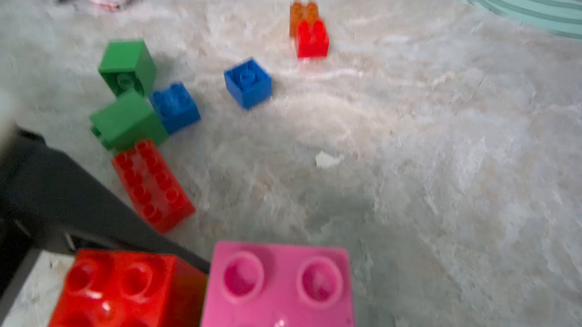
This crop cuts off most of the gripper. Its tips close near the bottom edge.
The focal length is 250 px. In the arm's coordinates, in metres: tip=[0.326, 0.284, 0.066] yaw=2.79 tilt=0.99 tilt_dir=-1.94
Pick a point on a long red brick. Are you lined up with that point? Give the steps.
Long red brick: at (153, 186)
Going straight down, the gripper lands at: (273, 312)
Error right in the picture ≈ -0.086 m
Error up in the picture ≈ 0.077 m
Picture right, in the arm's axes = (cos(yaw), sin(yaw)) = (cos(2.79), sin(2.79)) = (-0.939, 0.344)
Picture up, in the arm's axes = (-sin(yaw), cos(yaw)) = (-0.344, -0.939)
Move = error right × picture right + error up × picture up = -0.086 × (-0.939, 0.344) + 0.077 × (-0.344, -0.939) = (0.054, -0.102) m
Target = tip + move = (0.326, 0.284) + (0.054, -0.102) = (0.380, 0.182) m
Distance to move = √(0.054² + (-0.102)²) = 0.115 m
Lined up (within 0.02 m)? 0.115 ≥ 0.02, so no
